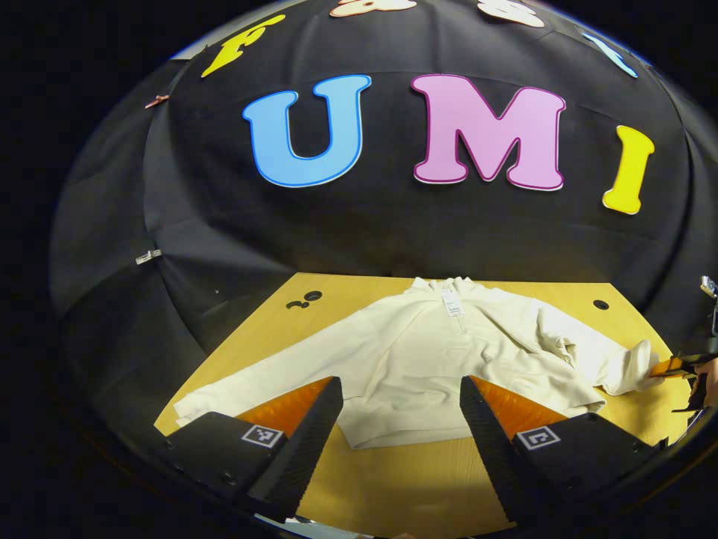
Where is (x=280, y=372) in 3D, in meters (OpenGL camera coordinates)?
(-0.164, -0.223, -0.414)

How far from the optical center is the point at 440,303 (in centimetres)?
55.4

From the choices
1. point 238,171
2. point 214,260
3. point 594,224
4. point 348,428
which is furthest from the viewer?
point 214,260

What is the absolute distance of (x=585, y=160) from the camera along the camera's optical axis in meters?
0.307

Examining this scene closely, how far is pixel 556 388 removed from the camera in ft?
0.821

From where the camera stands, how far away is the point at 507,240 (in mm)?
518

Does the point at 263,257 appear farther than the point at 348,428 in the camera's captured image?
Yes

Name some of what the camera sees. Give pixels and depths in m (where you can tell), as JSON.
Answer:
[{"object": "wooden table", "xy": [413, 487]}, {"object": "cream sweatshirt", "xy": [420, 359], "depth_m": 0.405}]

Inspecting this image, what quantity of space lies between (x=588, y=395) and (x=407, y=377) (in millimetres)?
326

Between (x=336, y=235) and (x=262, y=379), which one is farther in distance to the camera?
(x=336, y=235)

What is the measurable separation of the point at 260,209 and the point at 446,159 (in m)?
0.517

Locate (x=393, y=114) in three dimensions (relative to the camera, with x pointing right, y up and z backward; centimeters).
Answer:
(5.3, 37.0, -40.3)

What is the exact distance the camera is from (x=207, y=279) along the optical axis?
73.6cm

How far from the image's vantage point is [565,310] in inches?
17.17

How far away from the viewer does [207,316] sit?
0.727 metres

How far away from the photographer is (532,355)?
1.128ft

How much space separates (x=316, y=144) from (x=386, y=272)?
43.7 centimetres

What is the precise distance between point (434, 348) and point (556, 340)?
0.254m
